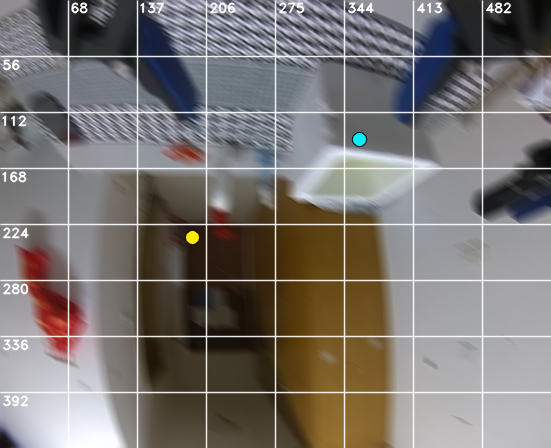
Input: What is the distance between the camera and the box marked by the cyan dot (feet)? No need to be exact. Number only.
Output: 1
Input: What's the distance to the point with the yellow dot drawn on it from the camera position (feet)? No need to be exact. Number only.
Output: 13
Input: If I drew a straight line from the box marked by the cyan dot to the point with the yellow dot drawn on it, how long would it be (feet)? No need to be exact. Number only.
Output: 13
